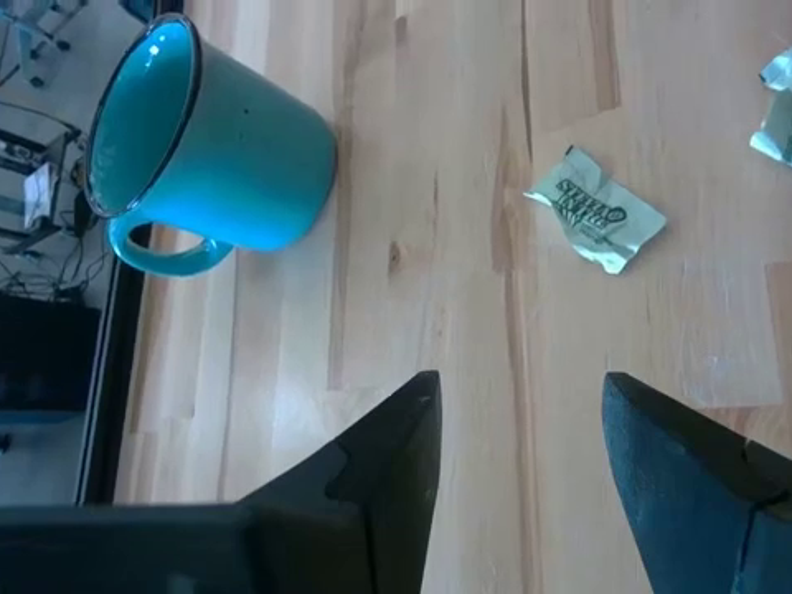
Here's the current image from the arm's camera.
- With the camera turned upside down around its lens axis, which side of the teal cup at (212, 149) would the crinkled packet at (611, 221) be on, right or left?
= left
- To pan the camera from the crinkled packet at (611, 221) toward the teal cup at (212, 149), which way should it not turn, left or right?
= right
